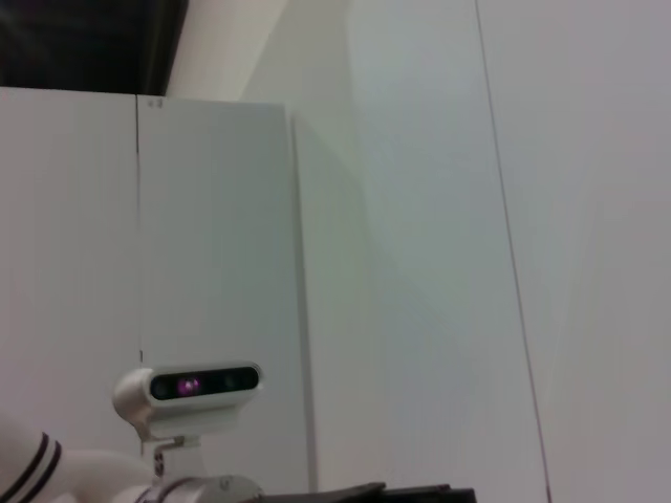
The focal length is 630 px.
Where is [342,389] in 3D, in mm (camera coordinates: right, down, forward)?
(0, 271, 1269)

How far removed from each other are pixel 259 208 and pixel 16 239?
0.534 meters

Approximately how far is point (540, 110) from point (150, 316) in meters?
0.990

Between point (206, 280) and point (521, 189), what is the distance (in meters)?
0.903

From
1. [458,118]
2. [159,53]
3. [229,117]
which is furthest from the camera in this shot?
[159,53]

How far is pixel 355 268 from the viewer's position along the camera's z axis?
1198 millimetres

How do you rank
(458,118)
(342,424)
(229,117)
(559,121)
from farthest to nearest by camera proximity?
(229,117)
(342,424)
(458,118)
(559,121)

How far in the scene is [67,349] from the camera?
1328mm

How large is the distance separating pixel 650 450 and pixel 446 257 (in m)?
0.382

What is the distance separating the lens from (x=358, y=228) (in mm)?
1192

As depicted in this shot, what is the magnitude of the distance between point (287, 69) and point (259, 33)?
384 millimetres

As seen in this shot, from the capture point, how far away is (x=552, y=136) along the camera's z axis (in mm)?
698

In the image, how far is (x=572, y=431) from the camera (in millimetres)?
674

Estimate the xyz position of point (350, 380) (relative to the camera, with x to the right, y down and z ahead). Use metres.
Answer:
(0.016, 0.245, 1.226)

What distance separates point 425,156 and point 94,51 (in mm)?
4231

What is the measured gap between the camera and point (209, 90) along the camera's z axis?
2759 millimetres

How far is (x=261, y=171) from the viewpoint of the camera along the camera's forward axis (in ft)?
5.220

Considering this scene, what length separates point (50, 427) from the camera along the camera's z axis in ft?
4.191

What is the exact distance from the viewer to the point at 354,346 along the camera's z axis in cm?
120.3

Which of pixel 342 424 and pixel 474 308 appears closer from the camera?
pixel 474 308

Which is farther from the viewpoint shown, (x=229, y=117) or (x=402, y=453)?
(x=229, y=117)

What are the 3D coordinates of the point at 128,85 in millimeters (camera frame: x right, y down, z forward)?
(-1577, -1244, 4714)

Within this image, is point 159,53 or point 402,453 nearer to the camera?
point 402,453
